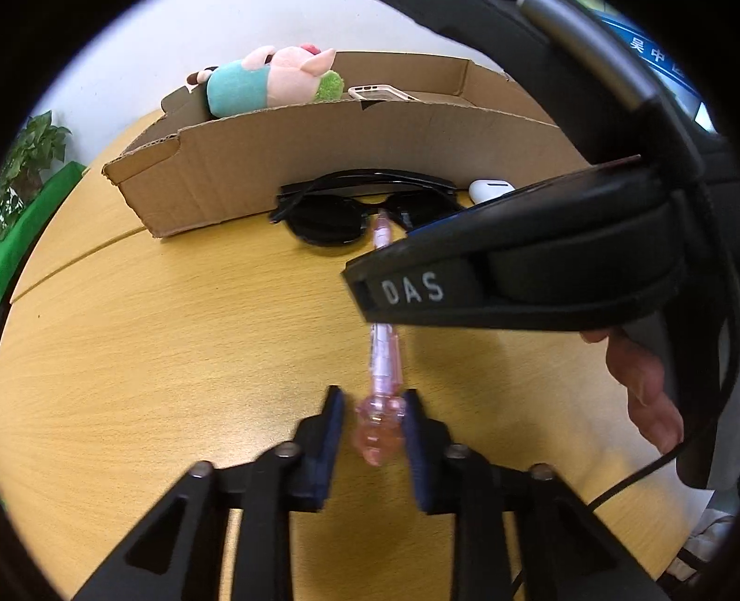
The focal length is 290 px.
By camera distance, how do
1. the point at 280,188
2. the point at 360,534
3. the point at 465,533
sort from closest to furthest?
the point at 465,533 → the point at 360,534 → the point at 280,188

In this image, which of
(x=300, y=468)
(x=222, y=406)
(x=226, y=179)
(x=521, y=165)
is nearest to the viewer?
(x=300, y=468)

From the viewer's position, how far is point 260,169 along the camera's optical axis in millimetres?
157

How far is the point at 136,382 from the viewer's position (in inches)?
4.87

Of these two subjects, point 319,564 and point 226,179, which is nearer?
point 319,564

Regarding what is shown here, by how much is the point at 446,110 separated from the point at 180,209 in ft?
0.62

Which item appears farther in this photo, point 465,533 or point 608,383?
point 608,383

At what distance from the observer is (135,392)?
0.12 metres

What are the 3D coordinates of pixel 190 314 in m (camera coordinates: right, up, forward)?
(-0.110, -0.007, 0.151)

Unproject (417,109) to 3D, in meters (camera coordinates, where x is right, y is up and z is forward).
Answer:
(0.028, 0.117, 0.145)

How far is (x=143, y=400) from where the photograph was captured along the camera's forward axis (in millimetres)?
119

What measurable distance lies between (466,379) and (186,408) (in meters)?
0.15

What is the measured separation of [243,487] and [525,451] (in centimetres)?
12.7

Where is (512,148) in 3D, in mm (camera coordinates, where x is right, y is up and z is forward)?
(110, 121, 182)

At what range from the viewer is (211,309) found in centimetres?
15.4

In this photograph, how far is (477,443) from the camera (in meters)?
0.12

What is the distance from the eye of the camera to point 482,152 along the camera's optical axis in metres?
0.18

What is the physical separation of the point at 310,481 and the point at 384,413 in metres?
0.05

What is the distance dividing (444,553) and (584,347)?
0.486 feet

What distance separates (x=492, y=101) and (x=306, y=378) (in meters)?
0.48

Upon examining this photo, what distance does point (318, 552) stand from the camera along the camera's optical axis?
8.7 cm

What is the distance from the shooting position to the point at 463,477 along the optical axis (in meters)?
0.06
